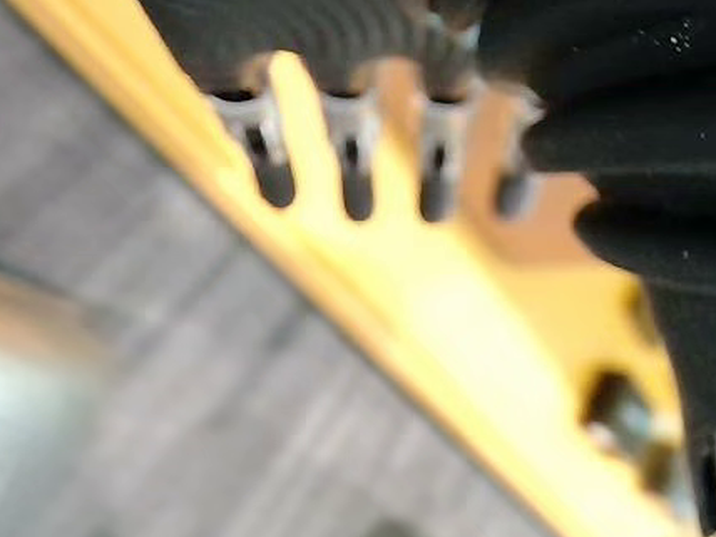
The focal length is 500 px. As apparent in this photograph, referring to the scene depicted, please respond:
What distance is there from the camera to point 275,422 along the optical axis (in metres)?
0.633

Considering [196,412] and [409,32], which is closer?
[409,32]

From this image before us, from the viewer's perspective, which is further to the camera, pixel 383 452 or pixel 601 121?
pixel 383 452

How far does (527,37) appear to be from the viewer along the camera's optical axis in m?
0.066

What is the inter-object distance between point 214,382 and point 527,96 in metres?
0.573

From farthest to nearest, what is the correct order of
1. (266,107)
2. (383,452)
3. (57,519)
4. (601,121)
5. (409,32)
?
(383,452)
(57,519)
(266,107)
(409,32)
(601,121)

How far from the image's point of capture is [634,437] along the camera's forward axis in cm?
66.5

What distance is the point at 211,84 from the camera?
0.112 meters

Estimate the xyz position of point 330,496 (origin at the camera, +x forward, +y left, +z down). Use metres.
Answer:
(0.678, 0.037, 0.320)

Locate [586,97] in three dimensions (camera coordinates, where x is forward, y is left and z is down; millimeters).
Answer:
(64, -29, -21)

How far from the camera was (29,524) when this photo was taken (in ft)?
1.568

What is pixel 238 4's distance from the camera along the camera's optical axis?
89 mm

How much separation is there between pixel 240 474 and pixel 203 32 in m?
0.599

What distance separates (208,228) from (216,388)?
0.619 feet

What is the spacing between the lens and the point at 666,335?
8.4 cm

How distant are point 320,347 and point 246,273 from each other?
0.142 metres

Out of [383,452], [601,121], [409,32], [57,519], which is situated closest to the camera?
[601,121]

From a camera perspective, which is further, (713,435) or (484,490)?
(484,490)

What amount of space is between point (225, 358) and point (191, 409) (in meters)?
0.068

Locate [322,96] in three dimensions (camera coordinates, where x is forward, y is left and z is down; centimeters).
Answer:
(11.9, 0.8, -3.8)

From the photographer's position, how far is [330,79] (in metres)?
0.109

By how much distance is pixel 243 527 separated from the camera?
1.981 feet

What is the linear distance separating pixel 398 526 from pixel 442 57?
0.787 m
